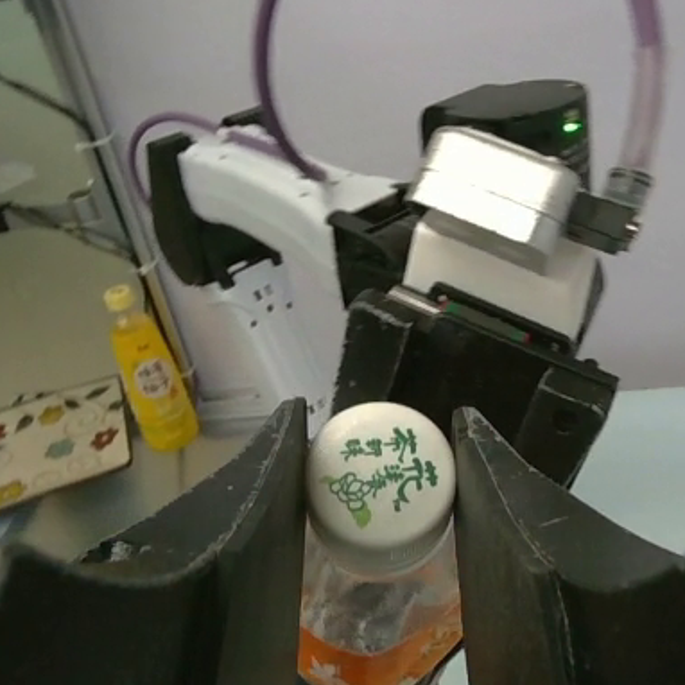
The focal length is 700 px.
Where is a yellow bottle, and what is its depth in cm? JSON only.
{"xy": [156, 393], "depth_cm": 83.3}
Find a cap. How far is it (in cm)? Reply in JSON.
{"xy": [121, 298], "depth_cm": 78.1}
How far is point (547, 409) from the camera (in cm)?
21.7
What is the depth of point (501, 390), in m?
0.232
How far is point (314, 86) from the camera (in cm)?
73.5
